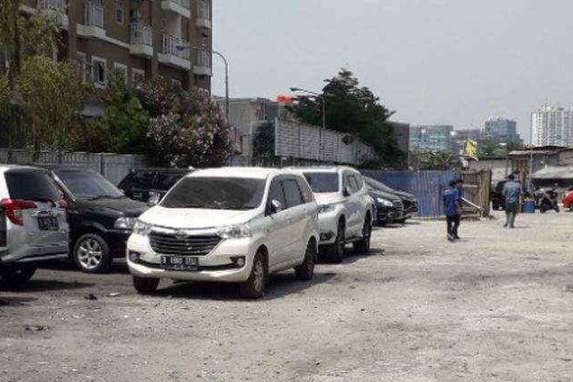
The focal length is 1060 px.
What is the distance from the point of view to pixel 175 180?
22.8m

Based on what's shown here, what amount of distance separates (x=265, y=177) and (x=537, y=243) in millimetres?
12630

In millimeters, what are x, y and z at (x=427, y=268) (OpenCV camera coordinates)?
(2491, 1381, 18850)

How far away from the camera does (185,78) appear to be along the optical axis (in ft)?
181

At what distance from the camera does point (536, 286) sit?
16227mm

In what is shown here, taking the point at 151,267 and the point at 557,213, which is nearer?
the point at 151,267

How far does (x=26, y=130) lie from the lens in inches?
988

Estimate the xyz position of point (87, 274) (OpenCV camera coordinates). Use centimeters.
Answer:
(-314, 132, 1661)

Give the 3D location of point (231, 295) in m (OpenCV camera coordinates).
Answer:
(-0.75, 1.41, 14.34)

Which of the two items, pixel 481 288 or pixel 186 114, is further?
pixel 186 114

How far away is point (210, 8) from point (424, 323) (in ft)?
160

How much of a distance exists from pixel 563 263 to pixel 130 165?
16.8 metres

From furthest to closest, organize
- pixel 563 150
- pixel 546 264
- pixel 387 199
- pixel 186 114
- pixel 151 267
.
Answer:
pixel 563 150 → pixel 186 114 → pixel 387 199 → pixel 546 264 → pixel 151 267

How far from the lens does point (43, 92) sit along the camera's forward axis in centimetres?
2462

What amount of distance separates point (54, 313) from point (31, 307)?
2.07ft

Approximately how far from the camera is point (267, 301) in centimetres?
1385

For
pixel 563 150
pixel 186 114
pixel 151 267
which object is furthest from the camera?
pixel 563 150

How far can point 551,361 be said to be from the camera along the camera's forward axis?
9716mm

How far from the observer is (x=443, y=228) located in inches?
1294

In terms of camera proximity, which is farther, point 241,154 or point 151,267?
point 241,154

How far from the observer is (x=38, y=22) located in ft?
86.5

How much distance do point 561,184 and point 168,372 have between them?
155 feet

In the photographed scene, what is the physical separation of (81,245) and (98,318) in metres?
5.05
